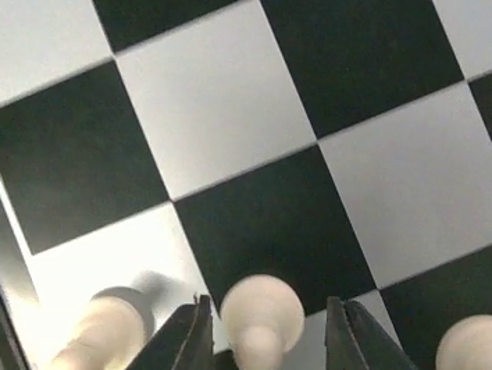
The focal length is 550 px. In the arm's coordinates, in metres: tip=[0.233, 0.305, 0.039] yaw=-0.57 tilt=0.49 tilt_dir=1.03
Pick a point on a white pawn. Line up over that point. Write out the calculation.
White pawn: at (261, 313)
Going straight down, the gripper lands at: (270, 331)
Gap right in the image ≈ -0.002 m
Gap up in the image ≈ 0.001 m
Image right, in the arm's axes = (cos(yaw), sin(yaw)) = (cos(-0.57), sin(-0.57)) = (0.842, -0.540)
Image up, in the arm's axes = (-sin(yaw), cos(yaw)) = (0.540, 0.842)
Move = gap right * image right + gap up * image up = -0.002 * (0.842, -0.540) + 0.001 * (0.540, 0.842) = (-0.001, 0.002) m
Goal = tip + move = (0.233, 0.305) + (-0.001, 0.002) = (0.232, 0.307) m
Length of the move = sqrt((-0.001)^2 + 0.002^2) = 0.002 m
Already lined up (within 0.02 m)? 0.002 < 0.02, so yes
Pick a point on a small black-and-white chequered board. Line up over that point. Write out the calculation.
Small black-and-white chequered board: at (373, 53)
Going straight down, the gripper lands at: (270, 331)
Gap right in the image ≈ 0.020 m
Gap up in the image ≈ 0.051 m
Image right, in the arm's axes = (cos(yaw), sin(yaw)) = (cos(-0.57), sin(-0.57)) = (0.842, -0.540)
Image up, in the arm's axes = (-sin(yaw), cos(yaw)) = (0.540, 0.842)
Move = gap right * image right + gap up * image up = 0.020 * (0.842, -0.540) + 0.051 * (0.540, 0.842) = (0.044, 0.032) m
Goal = tip + move = (0.233, 0.305) + (0.044, 0.032) = (0.277, 0.337) m
Length of the move = sqrt(0.044^2 + 0.032^2) = 0.054 m
Already lined up (within 0.02 m)? 0.054 >= 0.02, so no
